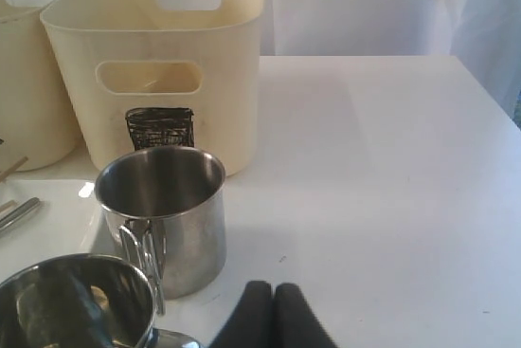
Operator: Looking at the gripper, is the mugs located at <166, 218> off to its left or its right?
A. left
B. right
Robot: A.
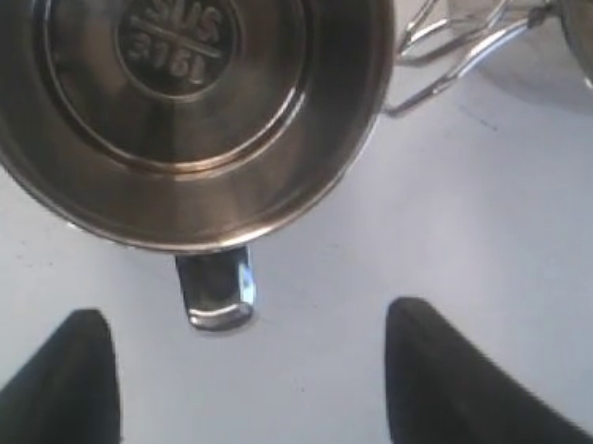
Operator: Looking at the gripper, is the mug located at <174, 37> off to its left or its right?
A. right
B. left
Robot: B.
